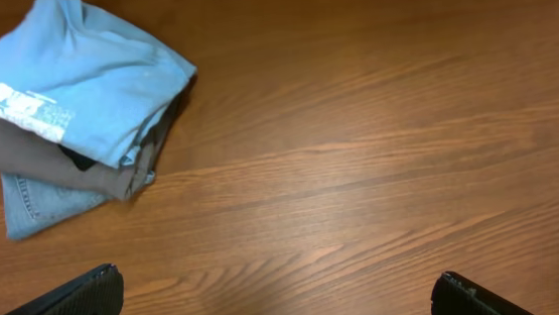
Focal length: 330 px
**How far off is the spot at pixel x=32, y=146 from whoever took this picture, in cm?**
45.3 centimetres

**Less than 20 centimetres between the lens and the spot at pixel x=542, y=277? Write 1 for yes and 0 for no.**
0

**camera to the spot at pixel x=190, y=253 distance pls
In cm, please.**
49.3 centimetres

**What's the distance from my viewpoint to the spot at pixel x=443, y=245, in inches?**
19.4 inches

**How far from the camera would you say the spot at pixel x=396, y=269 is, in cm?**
48.3 centimetres

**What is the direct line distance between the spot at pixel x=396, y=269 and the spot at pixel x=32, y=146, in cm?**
55.1 centimetres

